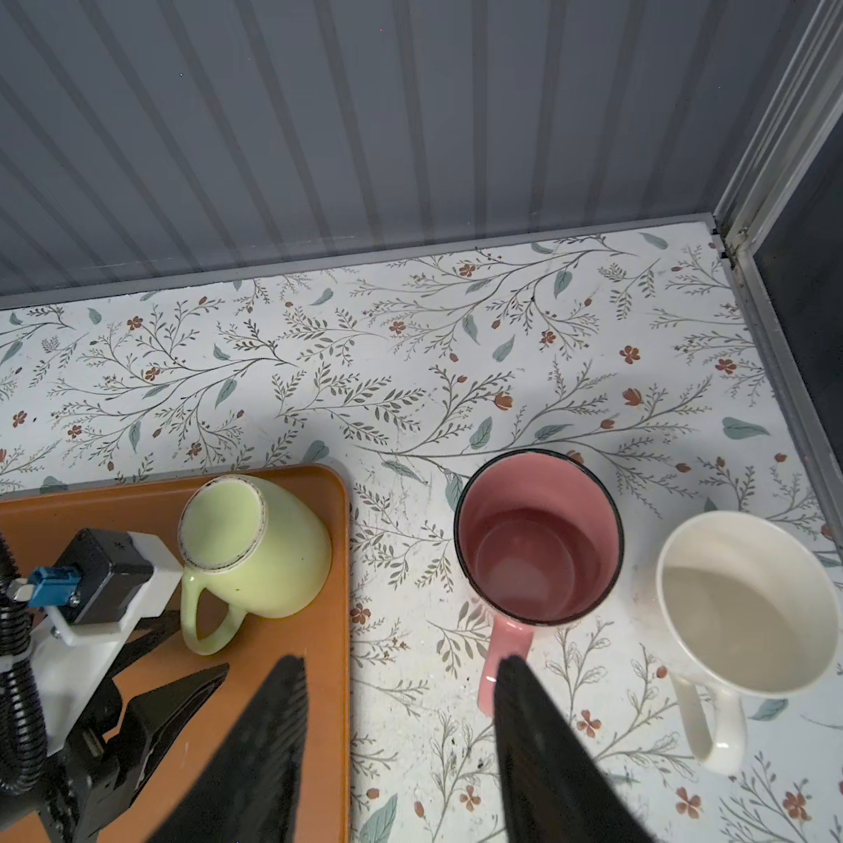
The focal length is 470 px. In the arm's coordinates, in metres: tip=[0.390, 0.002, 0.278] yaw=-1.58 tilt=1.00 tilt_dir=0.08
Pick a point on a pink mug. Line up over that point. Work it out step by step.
Pink mug: at (535, 519)
Spot straight below the gripper: (461, 703)
Offset right in the picture ~ 0.061 m
Offset up in the picture ~ 0.111 m
Picture right, in the arm's axes = (cos(yaw), sin(yaw)) = (cos(-1.58), sin(-1.58)) = (-0.009, -1.000)
Picture up, in the arm's axes = (-sin(yaw), cos(yaw)) = (1.000, -0.009)
Move = offset right * picture right + offset up * picture up = 0.061 * (-0.009, -1.000) + 0.111 * (1.000, -0.009) = (0.110, -0.062) m
Goal = tip + move = (0.390, 0.002) + (0.110, -0.062) = (0.500, -0.060) m
Distance to move = sqrt(0.110**2 + (-0.062)**2) = 0.126 m
Lined up before moving (within 0.02 m)? 0.126 >= 0.02, so no
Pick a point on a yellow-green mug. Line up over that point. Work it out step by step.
Yellow-green mug: at (254, 542)
Spot straight below the gripper: (461, 703)
Offset right in the picture ~ -0.114 m
Offset up in the picture ~ 0.075 m
Picture right, in the arm's axes = (cos(yaw), sin(yaw)) = (cos(-1.58), sin(-1.58)) = (-0.009, -1.000)
Picture up, in the arm's axes = (-sin(yaw), cos(yaw)) = (1.000, -0.009)
Move = offset right * picture right + offset up * picture up = -0.114 * (-0.009, -1.000) + 0.075 * (1.000, -0.009) = (0.076, 0.113) m
Goal = tip + move = (0.390, 0.002) + (0.076, 0.113) = (0.466, 0.115) m
Distance to move = sqrt(0.076**2 + 0.113**2) = 0.136 m
Lined up before moving (within 0.02 m)? 0.136 >= 0.02, so no
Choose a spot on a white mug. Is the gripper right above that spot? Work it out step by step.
White mug: at (709, 636)
Spot straight below the gripper: (461, 703)
Offset right in the picture ~ 0.166 m
Offset up in the picture ~ 0.037 m
Picture right, in the arm's axes = (cos(yaw), sin(yaw)) = (cos(-1.58), sin(-1.58)) = (-0.009, -1.000)
Picture up, in the arm's axes = (-sin(yaw), cos(yaw)) = (1.000, -0.009)
Move = offset right * picture right + offset up * picture up = 0.166 * (-0.009, -1.000) + 0.037 * (1.000, -0.009) = (0.036, -0.166) m
Goal = tip + move = (0.390, 0.002) + (0.036, -0.166) = (0.426, -0.164) m
Distance to move = sqrt(0.036**2 + (-0.166)**2) = 0.170 m
Lined up (within 0.02 m)? 0.170 >= 0.02, so no
